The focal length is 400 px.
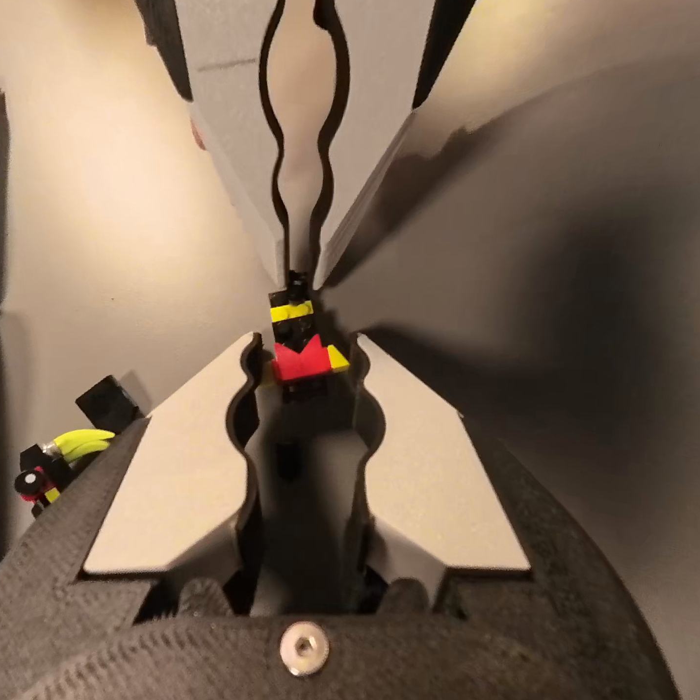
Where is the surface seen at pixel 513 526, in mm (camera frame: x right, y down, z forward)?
(28, 32, 71)

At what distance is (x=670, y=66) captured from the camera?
215mm

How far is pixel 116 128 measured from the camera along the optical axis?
0.19 metres

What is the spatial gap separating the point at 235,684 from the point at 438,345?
0.13 meters

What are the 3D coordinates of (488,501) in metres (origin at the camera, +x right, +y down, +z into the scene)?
(0.026, 0.029, 0.076)

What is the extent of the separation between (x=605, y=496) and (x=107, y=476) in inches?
6.03

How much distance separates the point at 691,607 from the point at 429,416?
11.4 centimetres

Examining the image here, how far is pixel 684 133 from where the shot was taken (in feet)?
0.66

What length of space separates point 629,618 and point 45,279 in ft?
0.69

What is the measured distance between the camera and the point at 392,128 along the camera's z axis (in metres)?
0.12

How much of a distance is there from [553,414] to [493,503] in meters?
0.09

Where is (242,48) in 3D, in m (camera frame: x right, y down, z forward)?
(-0.028, -0.075, 0.103)

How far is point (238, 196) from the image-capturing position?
0.13 metres

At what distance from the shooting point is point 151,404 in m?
0.14

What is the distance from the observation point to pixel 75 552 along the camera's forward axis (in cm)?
5.8

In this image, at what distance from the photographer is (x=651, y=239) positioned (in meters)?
0.18

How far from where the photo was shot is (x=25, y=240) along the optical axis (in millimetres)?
165

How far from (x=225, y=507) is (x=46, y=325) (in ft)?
0.45
